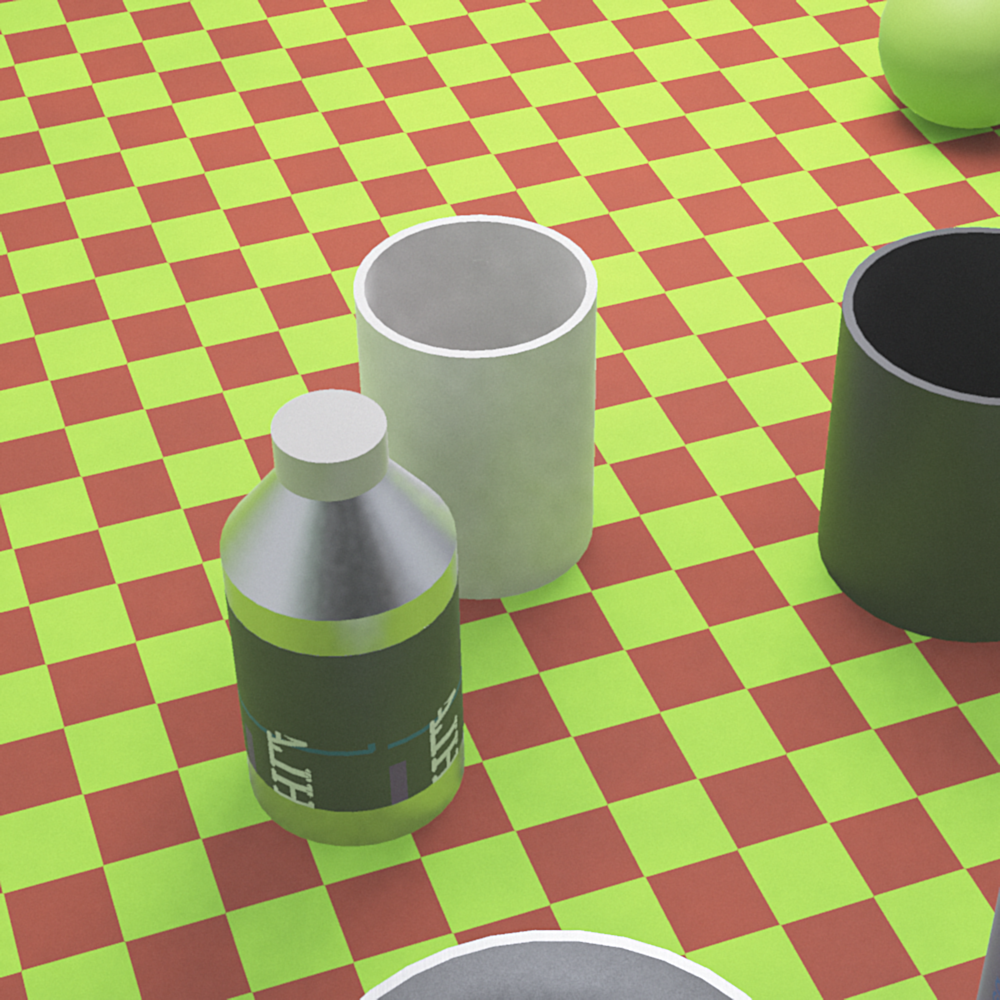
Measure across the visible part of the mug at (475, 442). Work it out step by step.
Physical size ≈ 12.2 cm
Edges: (475, 215), (475, 598)
Size in the image = 598 - 215 = 383 px
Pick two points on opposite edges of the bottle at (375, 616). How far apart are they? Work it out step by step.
Physical size ≈ 6.2 cm
Edges: (229, 623), (459, 613)
Size in the image = sqrt((459 - 229)^2 + (623 - 613)^2) = 230 px
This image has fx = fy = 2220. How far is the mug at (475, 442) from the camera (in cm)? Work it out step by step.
Depth = focal length * physical size / size in the image = 2220 * 12.2 / 383 = 70.7 cm
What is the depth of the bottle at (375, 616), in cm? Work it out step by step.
Depth = focal length * physical size / size in the image = 2220 * 6.2 / 230 = 59.8 cm
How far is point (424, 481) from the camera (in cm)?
68.6
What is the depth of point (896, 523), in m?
0.676
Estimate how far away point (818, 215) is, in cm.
87.5
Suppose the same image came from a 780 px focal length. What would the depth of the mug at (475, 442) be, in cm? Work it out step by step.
Depth = focal length * physical size / size in the image = 780 * 12.2 / 383 = 24.8 cm
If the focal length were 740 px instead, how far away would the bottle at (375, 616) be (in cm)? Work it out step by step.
Depth = focal length * physical size / size in the image = 740 * 6.2 / 230 = 19.9 cm
